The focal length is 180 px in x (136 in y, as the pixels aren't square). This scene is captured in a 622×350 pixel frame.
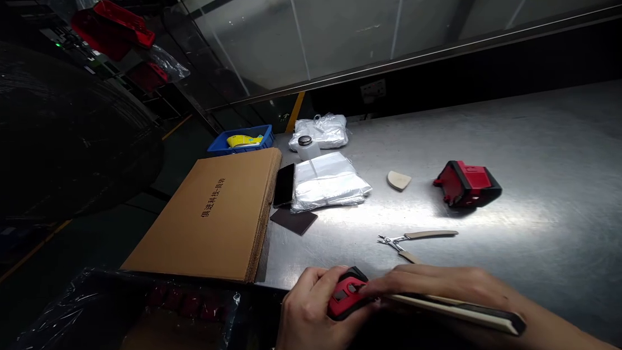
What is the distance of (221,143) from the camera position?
713 millimetres

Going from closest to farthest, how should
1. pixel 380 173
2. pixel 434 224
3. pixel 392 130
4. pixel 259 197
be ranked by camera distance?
pixel 434 224 → pixel 259 197 → pixel 380 173 → pixel 392 130

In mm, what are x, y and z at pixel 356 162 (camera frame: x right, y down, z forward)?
(127, -45, 548)

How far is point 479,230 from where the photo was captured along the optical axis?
36.8cm

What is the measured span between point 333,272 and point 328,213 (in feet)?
0.70

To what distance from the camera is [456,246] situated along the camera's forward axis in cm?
34.9

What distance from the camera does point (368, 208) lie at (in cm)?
42.6

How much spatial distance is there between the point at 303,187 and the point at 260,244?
0.688 feet

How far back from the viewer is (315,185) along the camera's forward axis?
46.1 cm

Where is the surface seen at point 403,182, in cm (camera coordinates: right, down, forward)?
(20.8, 2.4, 45.0)

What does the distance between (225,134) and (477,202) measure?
0.83m

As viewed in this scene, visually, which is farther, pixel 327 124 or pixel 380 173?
pixel 327 124

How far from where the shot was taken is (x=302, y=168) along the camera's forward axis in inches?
20.41

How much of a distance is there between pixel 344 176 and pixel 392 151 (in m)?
0.20

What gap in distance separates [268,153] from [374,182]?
331 millimetres

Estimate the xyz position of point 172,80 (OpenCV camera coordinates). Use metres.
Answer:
(-0.448, -0.410, 0.527)

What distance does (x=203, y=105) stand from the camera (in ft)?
2.06

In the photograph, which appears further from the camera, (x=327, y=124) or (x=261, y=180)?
(x=327, y=124)

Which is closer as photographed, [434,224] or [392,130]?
[434,224]

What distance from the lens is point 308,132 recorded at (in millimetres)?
623

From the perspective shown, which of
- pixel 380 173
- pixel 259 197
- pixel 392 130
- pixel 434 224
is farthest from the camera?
pixel 392 130

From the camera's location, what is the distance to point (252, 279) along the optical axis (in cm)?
32.3

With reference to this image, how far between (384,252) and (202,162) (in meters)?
0.65
